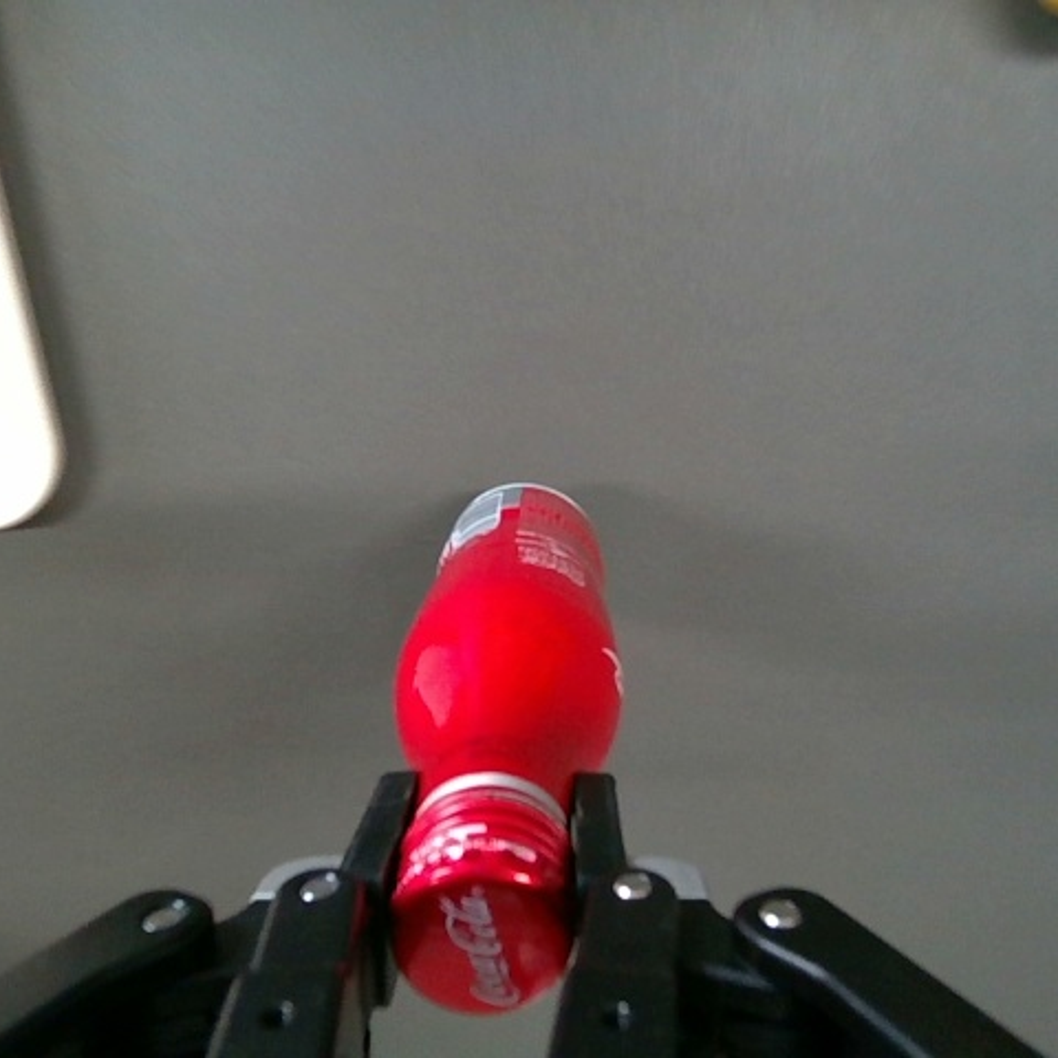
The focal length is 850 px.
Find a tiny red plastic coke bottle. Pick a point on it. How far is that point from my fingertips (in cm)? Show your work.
Where the fingertips would meet: at (485, 822), depth ≈ 15.5 cm
Tiny red plastic coke bottle: at (508, 671), depth ≈ 15.5 cm
Ahead = object depth - fingertip depth = 15.5 - 15.5 = 0.0 cm
Right of the fingertips ≈ 0.4 cm
Down from the fingertips ≈ -2.8 cm
Distance = sqrt(ahead^2 + right^2 + down^2) = sqrt(0.0^2 + 0.4^2 + (-2.8)^2) = 2.8 cm
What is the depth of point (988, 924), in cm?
37.7
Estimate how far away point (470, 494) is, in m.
0.326
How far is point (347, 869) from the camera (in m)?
0.118
